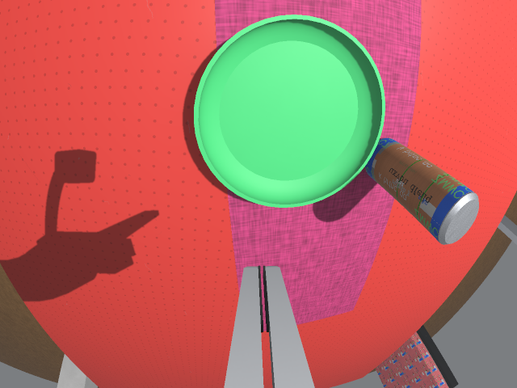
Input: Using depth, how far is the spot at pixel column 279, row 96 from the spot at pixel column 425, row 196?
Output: 6 inches
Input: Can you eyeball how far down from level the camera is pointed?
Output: 58 deg
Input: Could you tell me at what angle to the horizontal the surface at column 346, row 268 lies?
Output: 0 deg
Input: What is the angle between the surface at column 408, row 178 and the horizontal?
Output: 90 deg
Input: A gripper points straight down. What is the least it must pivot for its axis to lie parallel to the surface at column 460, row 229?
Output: 90 deg
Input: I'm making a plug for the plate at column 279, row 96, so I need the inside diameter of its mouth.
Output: 7 inches
